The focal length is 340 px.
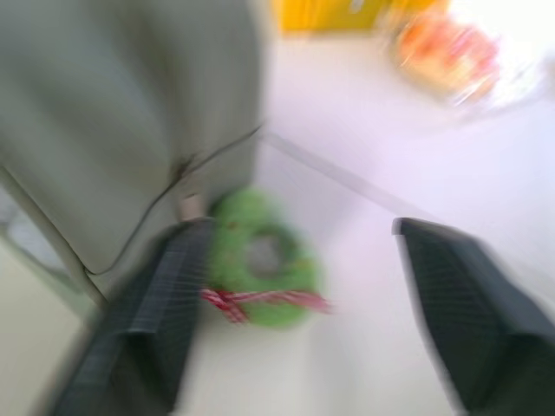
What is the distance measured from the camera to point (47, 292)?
0.545ft

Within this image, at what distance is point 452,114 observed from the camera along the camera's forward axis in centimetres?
29.6

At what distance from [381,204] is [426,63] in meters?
0.161

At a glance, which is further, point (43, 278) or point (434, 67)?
point (434, 67)

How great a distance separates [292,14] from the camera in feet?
1.048

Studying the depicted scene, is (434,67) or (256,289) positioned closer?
(256,289)

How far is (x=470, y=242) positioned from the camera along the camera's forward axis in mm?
77

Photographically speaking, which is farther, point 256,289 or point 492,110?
point 492,110

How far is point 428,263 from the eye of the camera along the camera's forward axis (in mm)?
83

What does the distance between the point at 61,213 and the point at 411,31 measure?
0.337 meters

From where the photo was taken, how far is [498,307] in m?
0.061

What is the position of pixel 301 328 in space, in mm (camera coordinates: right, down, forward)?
(13, 57, 160)

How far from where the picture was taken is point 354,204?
221 millimetres

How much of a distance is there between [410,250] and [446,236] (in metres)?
0.016

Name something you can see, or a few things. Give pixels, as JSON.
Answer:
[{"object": "keychain", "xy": [261, 261]}]

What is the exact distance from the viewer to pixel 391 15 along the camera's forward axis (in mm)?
343

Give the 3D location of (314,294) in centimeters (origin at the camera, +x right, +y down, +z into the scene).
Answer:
(1.9, 4.1, 16.1)

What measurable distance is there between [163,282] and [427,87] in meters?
0.319
